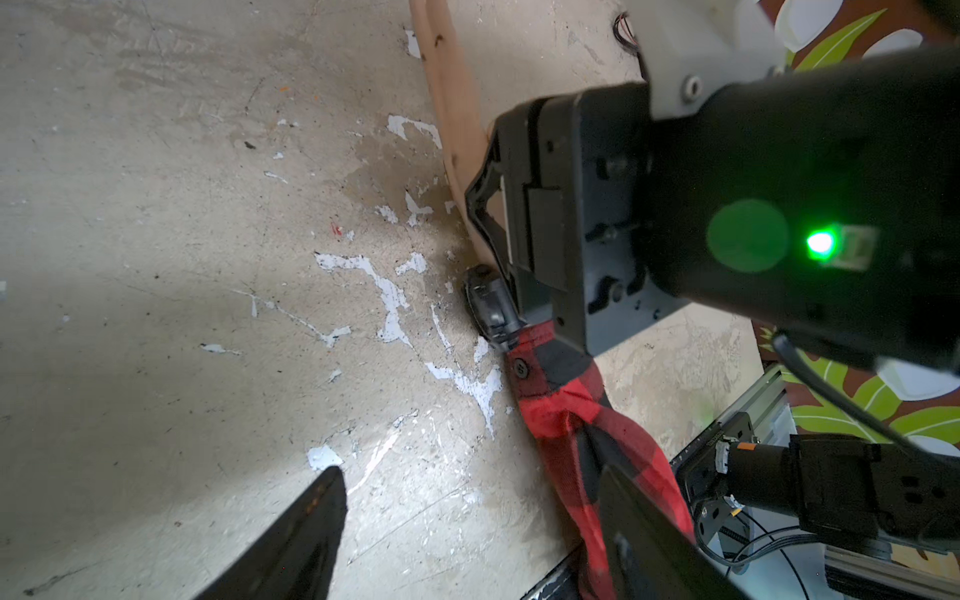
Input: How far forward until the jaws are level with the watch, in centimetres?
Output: 13.0
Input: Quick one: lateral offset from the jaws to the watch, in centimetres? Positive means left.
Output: -0.8
